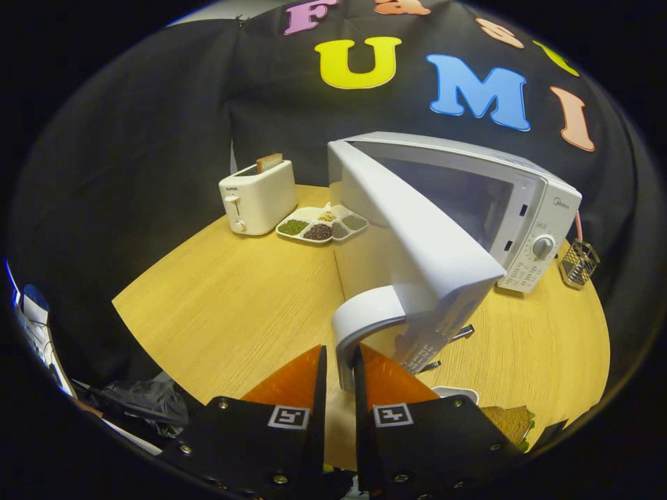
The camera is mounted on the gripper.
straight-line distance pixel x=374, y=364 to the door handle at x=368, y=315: 34 millimeters.
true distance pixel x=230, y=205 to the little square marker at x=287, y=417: 540 millimeters.
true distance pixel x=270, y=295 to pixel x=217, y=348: 146 millimeters.
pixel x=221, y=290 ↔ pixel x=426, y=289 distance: 419 millimeters.
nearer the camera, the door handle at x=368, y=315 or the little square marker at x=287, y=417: The little square marker.
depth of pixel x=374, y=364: 108 millimeters.
